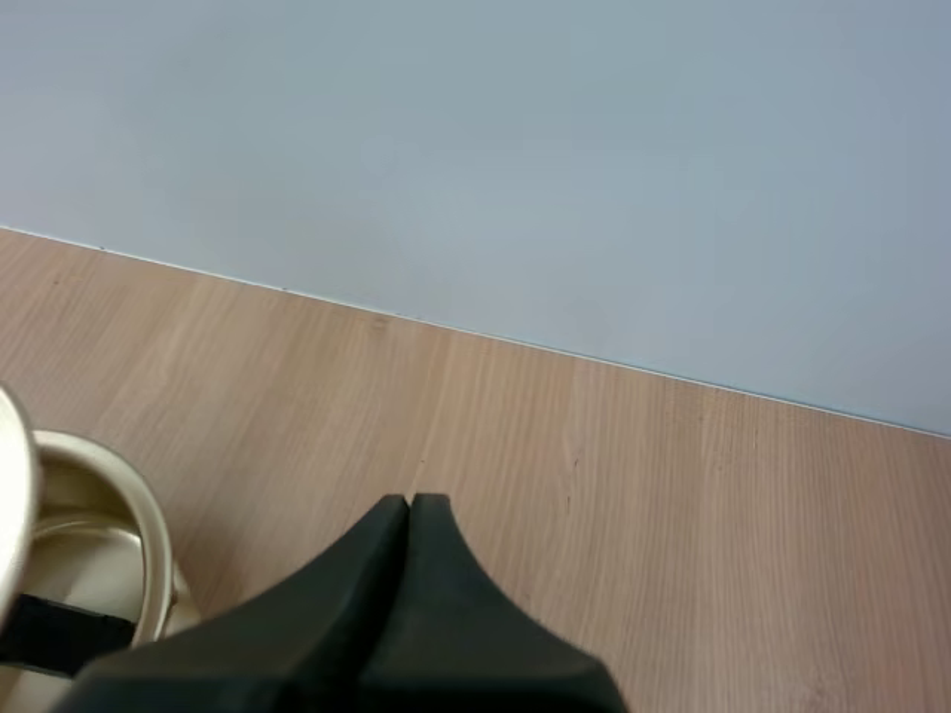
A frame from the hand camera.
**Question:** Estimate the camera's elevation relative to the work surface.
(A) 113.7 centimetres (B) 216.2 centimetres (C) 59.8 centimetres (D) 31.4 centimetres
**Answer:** D

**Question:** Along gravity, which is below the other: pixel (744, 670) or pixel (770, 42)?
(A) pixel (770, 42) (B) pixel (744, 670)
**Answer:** B

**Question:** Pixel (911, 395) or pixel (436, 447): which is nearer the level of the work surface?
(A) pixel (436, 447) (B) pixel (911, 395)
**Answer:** A

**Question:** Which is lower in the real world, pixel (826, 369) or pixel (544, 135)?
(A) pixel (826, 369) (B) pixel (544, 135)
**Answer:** A

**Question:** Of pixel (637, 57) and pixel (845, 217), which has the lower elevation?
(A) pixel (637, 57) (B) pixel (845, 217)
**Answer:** B

